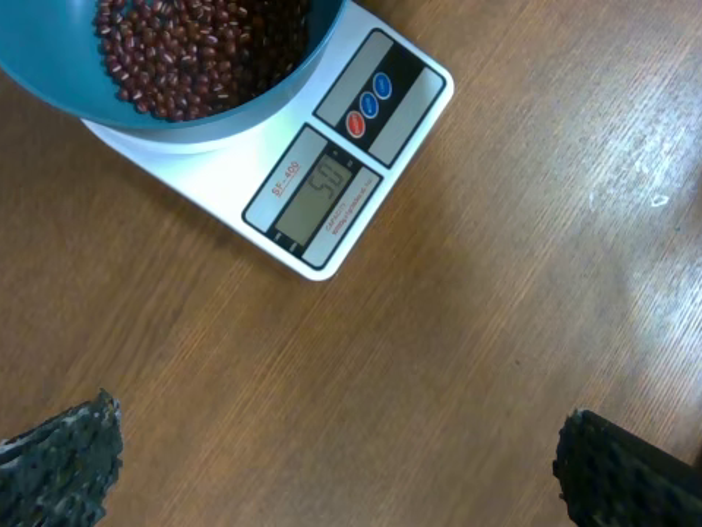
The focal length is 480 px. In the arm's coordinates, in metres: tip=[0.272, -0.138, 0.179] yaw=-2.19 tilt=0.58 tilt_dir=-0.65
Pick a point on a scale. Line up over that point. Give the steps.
Scale: at (293, 180)
Going straight down, the gripper lands at: (338, 359)
Gap right in the image ≈ -0.029 m
Gap up in the image ≈ 0.102 m
Image right, in the arm's axes = (cos(yaw), sin(yaw)) = (cos(-2.19), sin(-2.19)) = (-0.580, -0.814)
Image up, in the arm's axes = (-sin(yaw), cos(yaw)) = (0.814, -0.580)
Move = gap right · image right + gap up · image up = -0.029 · (-0.580, -0.814) + 0.102 · (0.814, -0.580) = (0.100, -0.036) m
Goal = tip + move = (0.272, -0.138) + (0.100, -0.036) = (0.372, -0.174) m
Length of the move = √(0.100² + (-0.036)²) = 0.106 m
Lined up before moving (within 0.02 m)? 0.106 ≥ 0.02, so no
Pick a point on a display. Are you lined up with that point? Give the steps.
Display: at (328, 177)
Going straight down, the gripper lands at: (338, 359)
Gap right in the image ≈ -0.008 m
Gap up in the image ≈ 0.105 m
Image right, in the arm's axes = (cos(yaw), sin(yaw)) = (cos(-2.19), sin(-2.19)) = (-0.580, -0.814)
Image up, in the arm's axes = (-sin(yaw), cos(yaw)) = (0.814, -0.580)
Move = gap right · image right + gap up · image up = -0.008 · (-0.580, -0.814) + 0.105 · (0.814, -0.580) = (0.090, -0.054) m
Goal = tip + move = (0.272, -0.138) + (0.090, -0.054) = (0.362, -0.192) m
Length of the move = √(0.090² + (-0.054)²) = 0.105 m
Lined up (within 0.02 m)? 0.105 ≥ 0.02, so no
